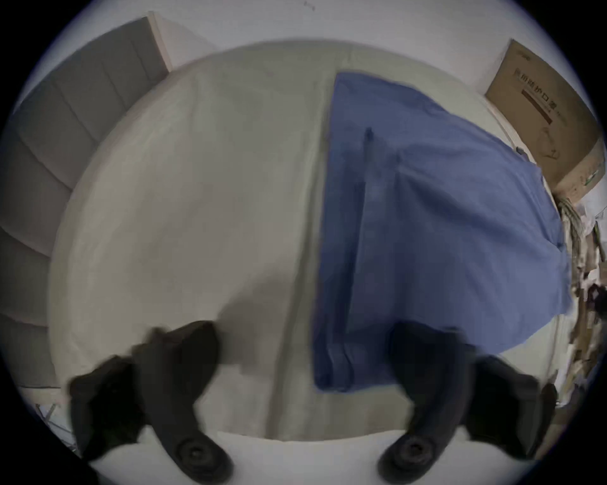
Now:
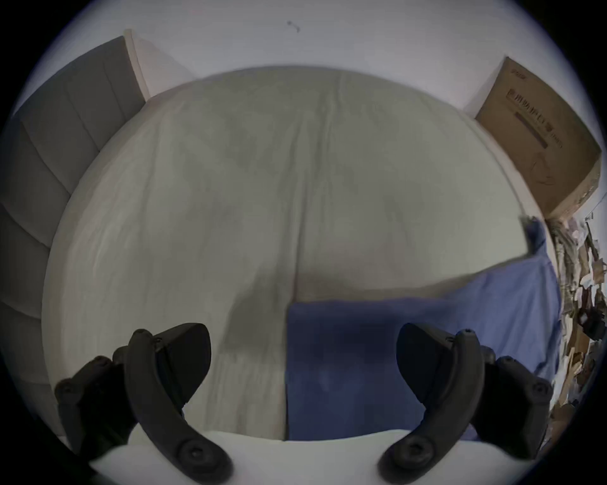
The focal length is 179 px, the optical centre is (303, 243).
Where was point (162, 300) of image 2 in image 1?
[205, 156]
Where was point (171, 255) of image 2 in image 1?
[219, 130]
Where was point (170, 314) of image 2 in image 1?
[212, 162]
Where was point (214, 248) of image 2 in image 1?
[260, 121]
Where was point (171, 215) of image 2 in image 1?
[219, 112]
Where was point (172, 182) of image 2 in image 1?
[217, 98]
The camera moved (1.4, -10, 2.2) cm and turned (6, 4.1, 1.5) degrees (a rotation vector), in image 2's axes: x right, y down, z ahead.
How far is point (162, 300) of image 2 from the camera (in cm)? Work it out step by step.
Match in image 1: (205, 156)
Lens distortion: too large to triangulate
Depth ≈ 10.3 cm
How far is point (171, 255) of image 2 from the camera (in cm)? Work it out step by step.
Match in image 1: (219, 130)
Lens distortion: too large to triangulate
Depth ≈ 11.9 cm
